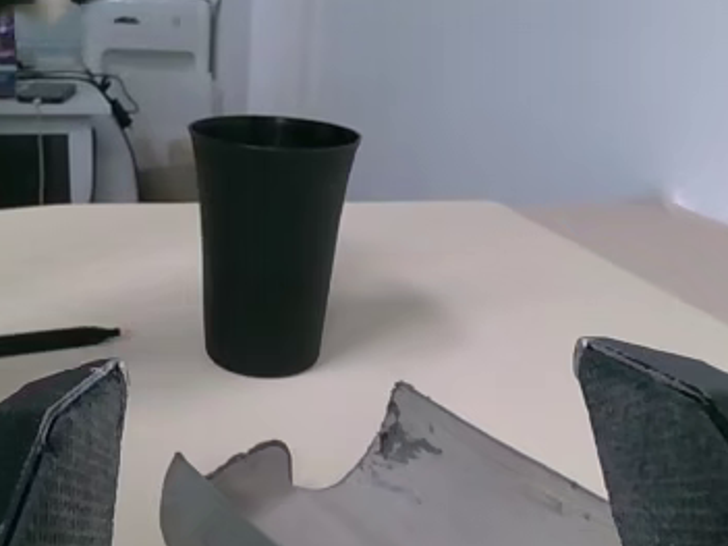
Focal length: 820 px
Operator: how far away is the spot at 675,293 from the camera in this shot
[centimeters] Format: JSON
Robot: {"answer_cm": 57.6}
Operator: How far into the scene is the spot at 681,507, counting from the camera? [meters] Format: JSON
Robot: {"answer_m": 0.080}
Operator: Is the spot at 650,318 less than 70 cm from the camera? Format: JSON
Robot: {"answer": true}
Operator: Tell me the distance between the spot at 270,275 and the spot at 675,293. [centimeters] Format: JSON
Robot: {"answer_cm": 32.0}
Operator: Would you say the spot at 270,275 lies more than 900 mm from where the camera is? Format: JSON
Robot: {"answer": false}
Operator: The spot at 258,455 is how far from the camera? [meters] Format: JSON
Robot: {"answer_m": 0.284}
